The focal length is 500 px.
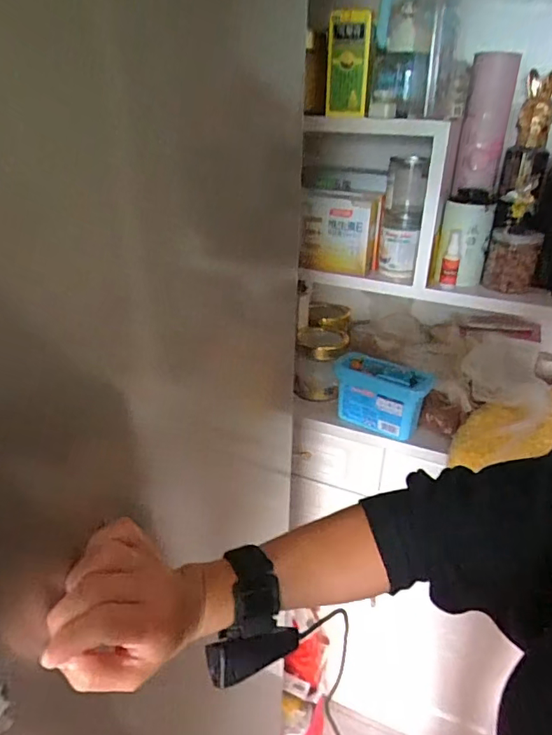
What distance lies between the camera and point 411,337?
1078 millimetres

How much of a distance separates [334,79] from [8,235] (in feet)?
2.140

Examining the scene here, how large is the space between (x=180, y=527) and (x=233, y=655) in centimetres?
93.7

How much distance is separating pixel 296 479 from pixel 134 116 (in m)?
0.747

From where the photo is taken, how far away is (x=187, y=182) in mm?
1020

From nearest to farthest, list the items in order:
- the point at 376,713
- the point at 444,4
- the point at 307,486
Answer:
the point at 444,4, the point at 307,486, the point at 376,713

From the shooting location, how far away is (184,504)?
123.2cm

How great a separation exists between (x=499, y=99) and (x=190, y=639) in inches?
35.81

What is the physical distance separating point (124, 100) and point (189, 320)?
19.71 inches

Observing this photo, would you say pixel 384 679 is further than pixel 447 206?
Yes

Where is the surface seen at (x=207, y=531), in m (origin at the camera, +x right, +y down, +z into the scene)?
(-0.168, 0.403, 1.243)

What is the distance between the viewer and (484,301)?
86.7cm

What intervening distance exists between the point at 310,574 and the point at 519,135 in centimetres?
81.5

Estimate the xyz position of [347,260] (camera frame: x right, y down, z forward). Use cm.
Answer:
(13.5, -19.9, 94.1)

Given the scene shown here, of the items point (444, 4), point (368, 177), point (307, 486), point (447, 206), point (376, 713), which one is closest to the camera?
point (444, 4)

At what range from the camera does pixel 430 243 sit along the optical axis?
2.847 feet

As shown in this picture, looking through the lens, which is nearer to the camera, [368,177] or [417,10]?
[417,10]

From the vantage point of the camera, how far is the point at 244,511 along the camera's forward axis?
1.193 metres

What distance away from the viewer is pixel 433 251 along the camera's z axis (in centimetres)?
87.4

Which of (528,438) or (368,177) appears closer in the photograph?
(528,438)

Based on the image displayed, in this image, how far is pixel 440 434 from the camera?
0.934 metres

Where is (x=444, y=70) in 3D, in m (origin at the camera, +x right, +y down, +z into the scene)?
(0.262, -0.462, 0.784)

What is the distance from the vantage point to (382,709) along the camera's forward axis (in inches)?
51.06
